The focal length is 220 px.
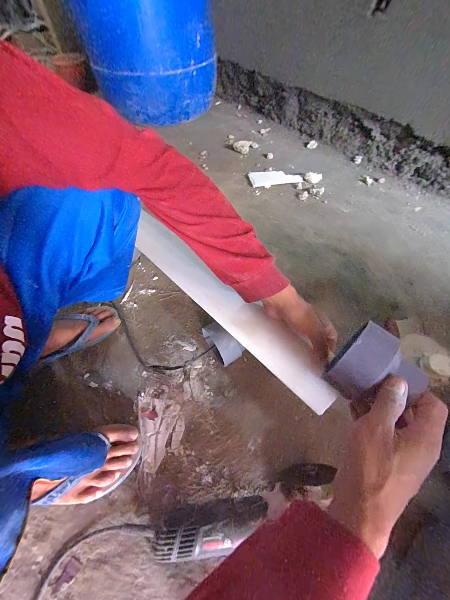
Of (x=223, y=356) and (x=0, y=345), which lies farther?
(x=223, y=356)

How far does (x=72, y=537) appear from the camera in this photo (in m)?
0.336

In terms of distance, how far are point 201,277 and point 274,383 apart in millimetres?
277

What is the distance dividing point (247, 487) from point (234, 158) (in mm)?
1298

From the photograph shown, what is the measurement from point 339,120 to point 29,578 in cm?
169.1

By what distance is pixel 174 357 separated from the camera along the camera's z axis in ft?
1.749

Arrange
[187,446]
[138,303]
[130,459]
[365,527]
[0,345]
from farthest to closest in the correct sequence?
[138,303]
[187,446]
[130,459]
[0,345]
[365,527]

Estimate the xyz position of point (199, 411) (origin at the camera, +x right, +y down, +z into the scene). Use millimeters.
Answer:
(-54, 231, 466)

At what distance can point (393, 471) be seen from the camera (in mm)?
179

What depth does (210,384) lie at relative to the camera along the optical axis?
19.62 inches

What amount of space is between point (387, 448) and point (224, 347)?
296 millimetres

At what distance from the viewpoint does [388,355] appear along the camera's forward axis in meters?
0.232

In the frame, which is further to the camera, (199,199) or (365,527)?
(199,199)

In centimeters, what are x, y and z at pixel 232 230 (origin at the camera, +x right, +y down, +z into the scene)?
(0.9, -8.9, 28.6)

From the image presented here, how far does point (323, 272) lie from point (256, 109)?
1.396 metres

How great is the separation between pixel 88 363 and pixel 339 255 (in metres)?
0.764

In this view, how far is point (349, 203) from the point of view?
88.8 centimetres

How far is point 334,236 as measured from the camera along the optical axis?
2.527ft

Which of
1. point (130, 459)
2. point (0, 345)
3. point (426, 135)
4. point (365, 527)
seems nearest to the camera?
point (365, 527)

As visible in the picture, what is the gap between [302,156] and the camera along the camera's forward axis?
3.923 feet

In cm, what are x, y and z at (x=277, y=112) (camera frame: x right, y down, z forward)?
(31.5, -112.6, 134.3)

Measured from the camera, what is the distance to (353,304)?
24.33 inches
